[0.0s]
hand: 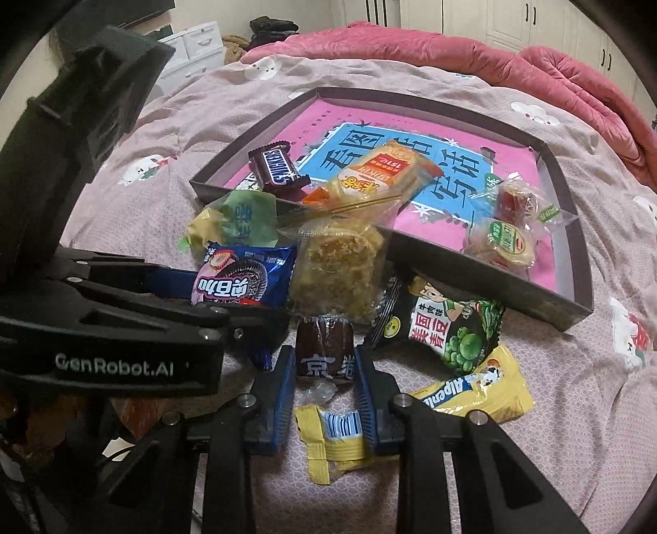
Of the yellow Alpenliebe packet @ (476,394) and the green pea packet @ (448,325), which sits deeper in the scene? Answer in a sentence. Depth comparison of the yellow Alpenliebe packet @ (476,394) and the green pea packet @ (448,325): the farther is the green pea packet.
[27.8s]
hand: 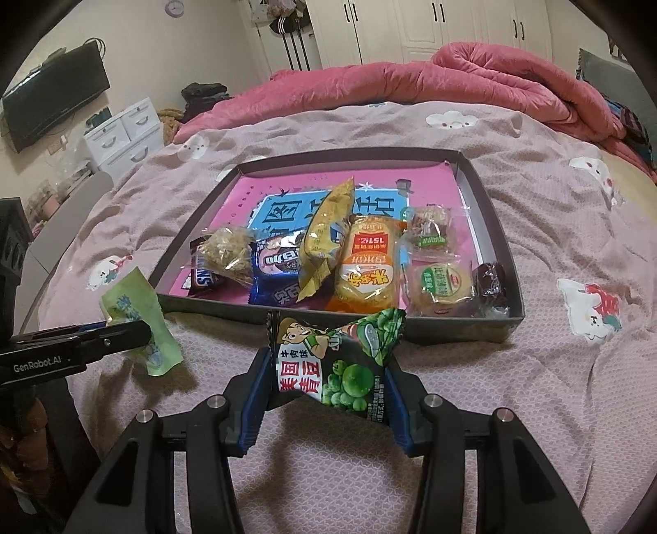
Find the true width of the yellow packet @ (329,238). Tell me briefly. The yellow packet @ (329,238) is approximately 1.0 inches in width.
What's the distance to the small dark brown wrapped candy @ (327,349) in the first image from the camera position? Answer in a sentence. Along the camera's viewing axis, the small dark brown wrapped candy @ (327,349) in the first image is 4.3 inches out.
